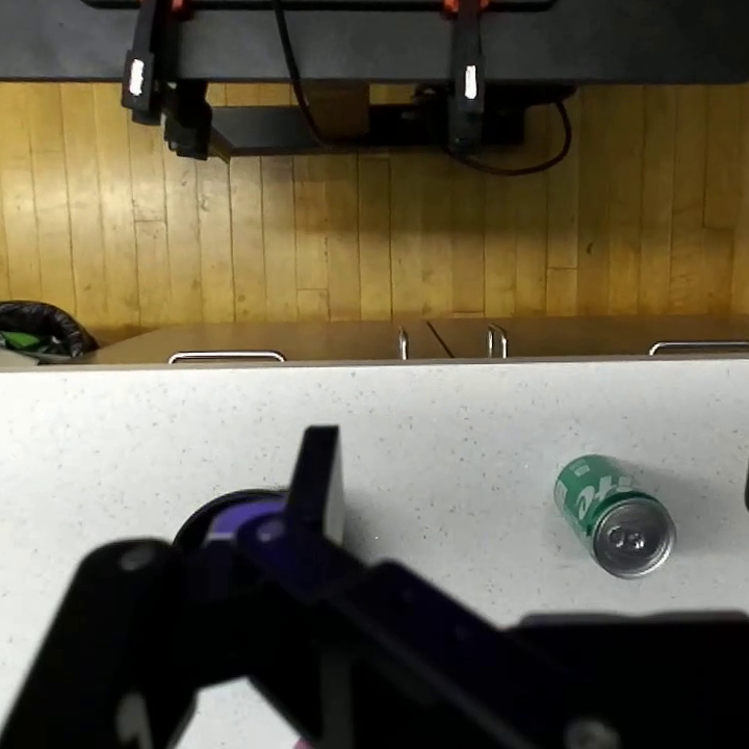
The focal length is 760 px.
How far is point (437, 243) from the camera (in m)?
1.399
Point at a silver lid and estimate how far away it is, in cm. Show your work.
Pixel: (634, 532)
Edge pixels: (599, 561), (668, 515)
Span in the image = sqrt((668 - 599)^2 + (561 - 515)^2) = 83 px
Real span: about 5.5 cm
Depth = focal length * real span / span in the image = 760 * 5.5 / 83 = 50.4 cm
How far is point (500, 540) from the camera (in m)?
0.595
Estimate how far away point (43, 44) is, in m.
0.487
